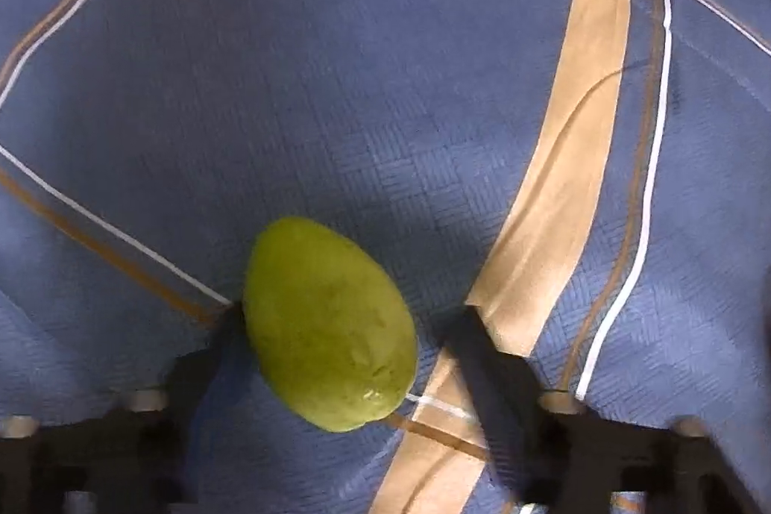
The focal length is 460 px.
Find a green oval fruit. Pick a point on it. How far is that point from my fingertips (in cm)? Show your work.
Where the fingertips would meet: pixel (347, 309), depth ≈ 13.1 cm
Green oval fruit: pixel (331, 331), depth ≈ 8.7 cm
Forward = object depth - fingertip depth = 8.7 - 13.1 = -4.4 cm
Right of the fingertips ≈ -0.3 cm
Down from the fingertips ≈ -0.7 cm
Distance = √(forward² + right² + down²) = √((-4.4)² + (-0.3)² + (-0.7)²) = 4.5 cm
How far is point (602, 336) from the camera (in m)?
0.115
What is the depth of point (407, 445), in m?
0.106
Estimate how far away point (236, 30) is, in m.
0.149
